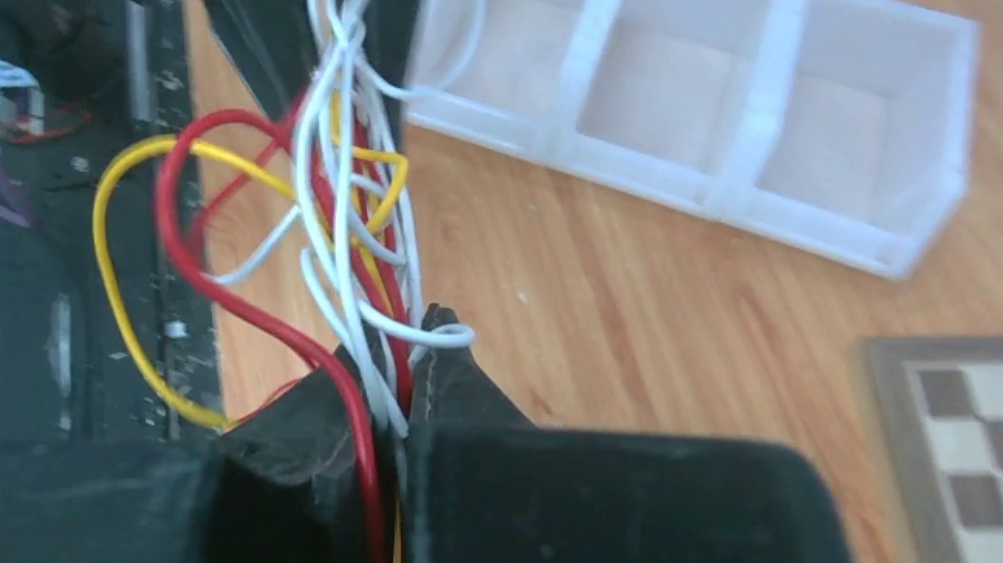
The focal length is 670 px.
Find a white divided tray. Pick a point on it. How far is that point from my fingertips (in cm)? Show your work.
Where the fingertips would meet: pixel (401, 325), depth ≈ 14.9 cm
White divided tray: pixel (742, 90), depth ≈ 45.2 cm
Forward = object depth − fingertip depth = 45.2 − 14.9 = 30.3 cm
Right of the fingertips ≈ 22.1 cm
Down from the fingertips ≈ -12.4 cm
Straight-line distance = √(forward² + right² + down²) = √(30.3² + 22.1² + (-12.4)²) = 39.5 cm
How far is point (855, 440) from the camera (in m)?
0.415
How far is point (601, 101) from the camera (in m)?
0.519
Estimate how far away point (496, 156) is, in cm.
50.6
